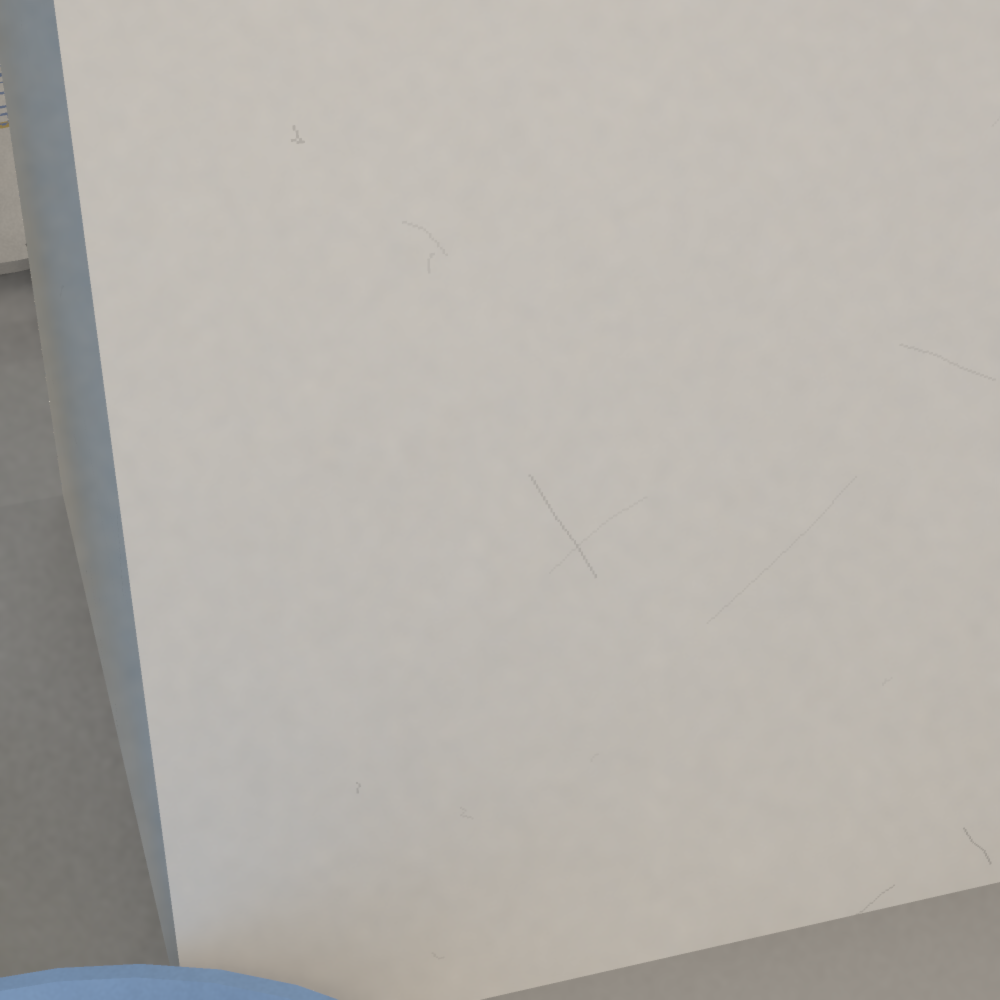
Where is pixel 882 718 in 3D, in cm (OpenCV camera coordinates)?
(6.2, 3.6, 32.7)

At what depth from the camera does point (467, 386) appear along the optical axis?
277mm

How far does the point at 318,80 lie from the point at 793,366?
0.08 m

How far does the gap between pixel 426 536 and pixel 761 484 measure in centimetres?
5.2

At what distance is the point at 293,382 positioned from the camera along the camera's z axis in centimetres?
26.9

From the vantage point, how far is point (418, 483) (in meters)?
0.28

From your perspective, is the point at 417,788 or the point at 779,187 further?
the point at 417,788

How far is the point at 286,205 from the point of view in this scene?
0.26 meters

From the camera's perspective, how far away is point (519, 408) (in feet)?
0.92

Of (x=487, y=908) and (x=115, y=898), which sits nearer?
(x=487, y=908)

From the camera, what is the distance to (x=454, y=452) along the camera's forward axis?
281 millimetres

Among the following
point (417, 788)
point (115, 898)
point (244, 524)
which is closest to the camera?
point (244, 524)

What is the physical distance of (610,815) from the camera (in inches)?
12.60

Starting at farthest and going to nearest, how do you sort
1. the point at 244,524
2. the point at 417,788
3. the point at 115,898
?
the point at 115,898 > the point at 417,788 > the point at 244,524

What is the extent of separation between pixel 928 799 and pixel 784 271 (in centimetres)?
10.5

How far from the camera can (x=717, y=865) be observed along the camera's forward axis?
332mm

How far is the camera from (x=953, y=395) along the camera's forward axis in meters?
0.30

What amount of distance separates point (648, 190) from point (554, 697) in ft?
0.27

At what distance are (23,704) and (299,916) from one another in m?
0.12

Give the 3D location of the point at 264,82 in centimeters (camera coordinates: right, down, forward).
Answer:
(-2.9, -5.2, 24.9)

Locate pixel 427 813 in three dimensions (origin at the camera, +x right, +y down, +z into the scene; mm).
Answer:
(-11, 48, 309)

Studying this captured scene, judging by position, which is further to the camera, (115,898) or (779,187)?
(115,898)

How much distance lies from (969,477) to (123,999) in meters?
0.15
